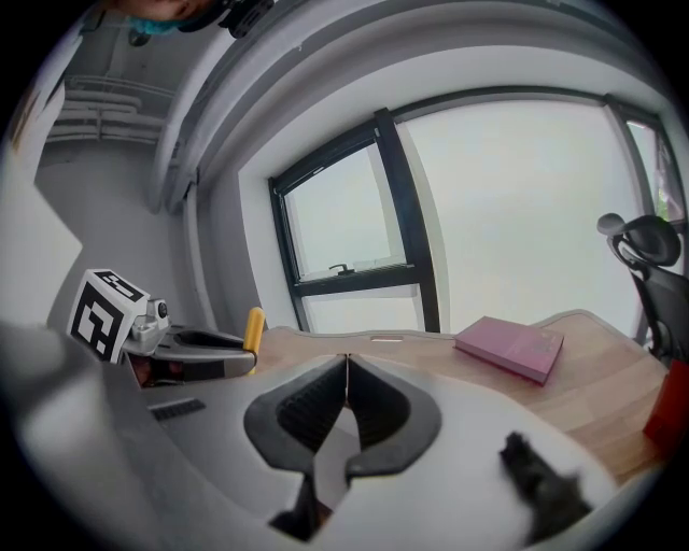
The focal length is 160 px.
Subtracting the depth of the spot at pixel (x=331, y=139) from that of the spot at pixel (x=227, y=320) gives 442mm.
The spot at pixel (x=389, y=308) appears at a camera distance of 917mm.
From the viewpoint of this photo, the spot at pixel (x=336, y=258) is 1054mm away.
